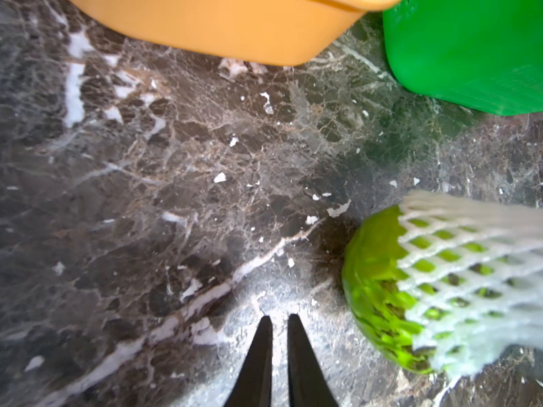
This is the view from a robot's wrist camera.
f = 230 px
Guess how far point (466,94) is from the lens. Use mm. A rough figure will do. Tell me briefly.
Somewhere near 172 mm.
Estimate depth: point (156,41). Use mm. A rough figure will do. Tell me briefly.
Approximately 101 mm.
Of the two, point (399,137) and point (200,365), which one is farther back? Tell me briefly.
The more distant is point (399,137).
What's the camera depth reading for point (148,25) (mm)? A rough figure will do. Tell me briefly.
90 mm.
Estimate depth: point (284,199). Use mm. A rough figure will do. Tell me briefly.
It's 133 mm away.
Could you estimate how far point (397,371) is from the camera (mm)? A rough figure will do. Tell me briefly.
Roughly 161 mm.
